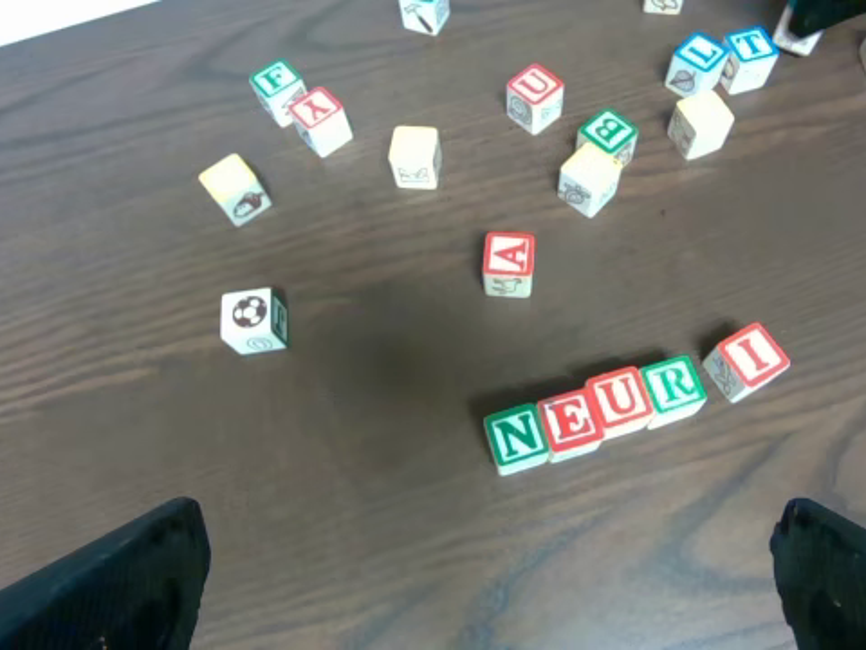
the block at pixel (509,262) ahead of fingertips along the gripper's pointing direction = 0.266 m
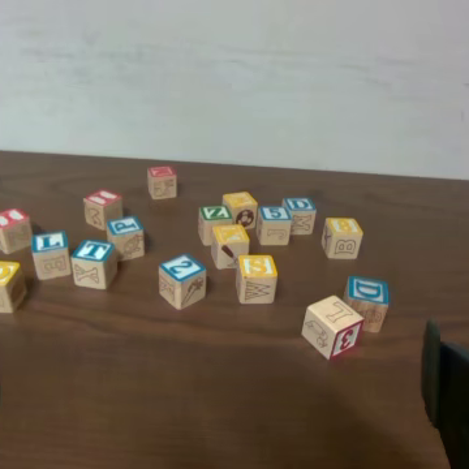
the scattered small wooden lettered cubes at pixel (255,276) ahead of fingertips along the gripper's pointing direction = 0.230 m
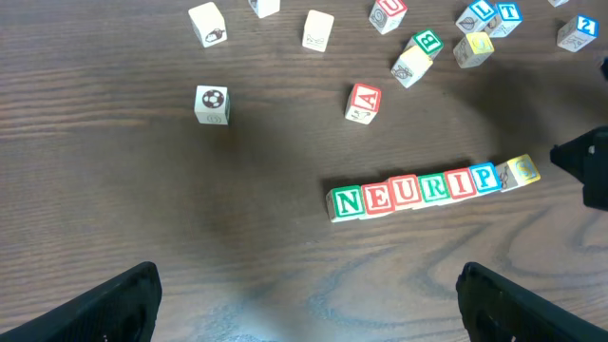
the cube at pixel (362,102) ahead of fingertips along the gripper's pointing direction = 0.258 m
